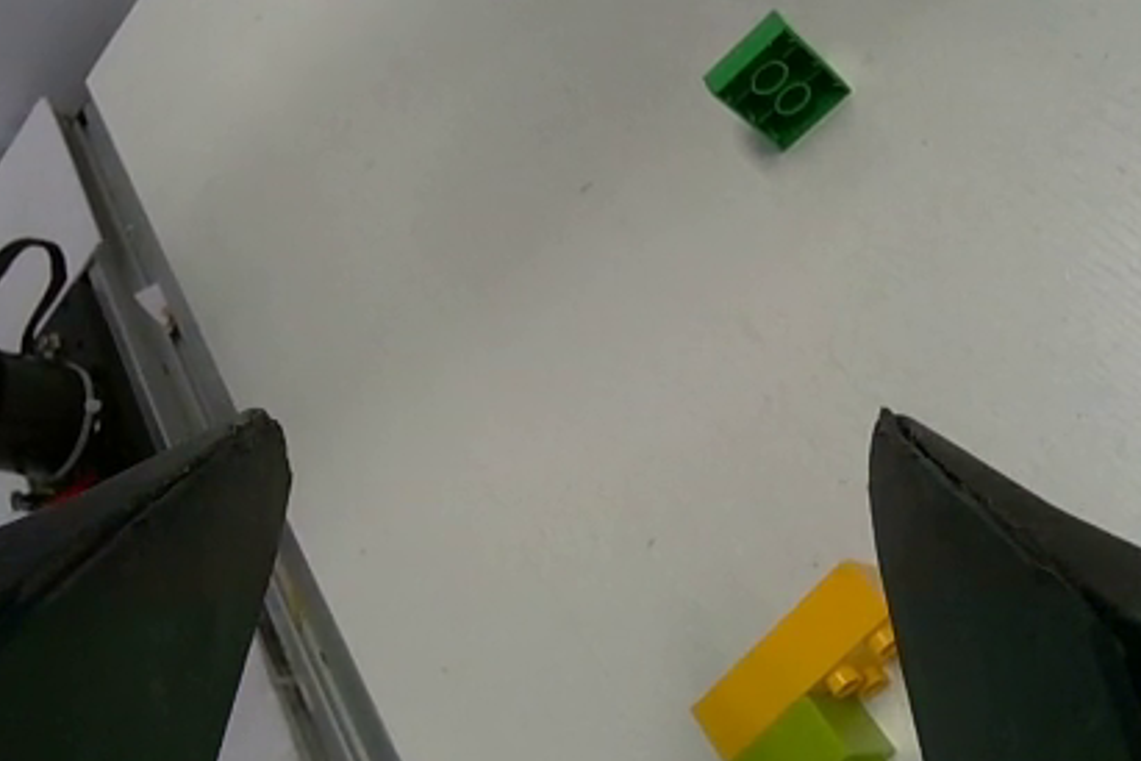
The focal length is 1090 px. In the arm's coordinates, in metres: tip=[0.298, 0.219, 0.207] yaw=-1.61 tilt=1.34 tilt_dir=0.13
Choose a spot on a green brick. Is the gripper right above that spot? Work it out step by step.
Green brick: at (773, 79)
Spot straight below the gripper: (1009, 609)
Error right in the image ≈ -0.045 m
Error up in the image ≈ 0.169 m
Image right, in the arm's axes = (cos(yaw), sin(yaw)) = (cos(-1.61), sin(-1.61)) = (-0.039, -0.999)
Image up, in the arm's axes = (-sin(yaw), cos(yaw)) = (0.999, -0.039)
Move = error right × image right + error up × image up = -0.045 × (-0.039, -0.999) + 0.169 × (0.999, -0.039) = (0.171, 0.038) m
New position = tip + move = (0.298, 0.219) + (0.171, 0.038) = (0.469, 0.257) m
Length of the move = √(0.171² + 0.038²) = 0.175 m
Lined up (within 0.02 m)? 0.175 ≥ 0.02, so no
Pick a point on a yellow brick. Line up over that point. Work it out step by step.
Yellow brick: at (828, 648)
Spot straight below the gripper: (1009, 609)
Error right in the image ≈ -0.041 m
Error up in the image ≈ -0.011 m
Image right, in the arm's axes = (cos(yaw), sin(yaw)) = (cos(-1.61), sin(-1.61)) = (-0.039, -0.999)
Image up, in the arm's axes = (-sin(yaw), cos(yaw)) = (0.999, -0.039)
Move = error right × image right + error up × image up = -0.041 × (-0.039, -0.999) + (-0.011) × (0.999, -0.039) = (-0.009, 0.041) m
New position = tip + move = (0.298, 0.219) + (-0.009, 0.041) = (0.289, 0.260) m
Length of the move = √((-0.009)² + 0.041²) = 0.042 m
Lined up already (within 0.02 m)? 0.042 ≥ 0.02, so no
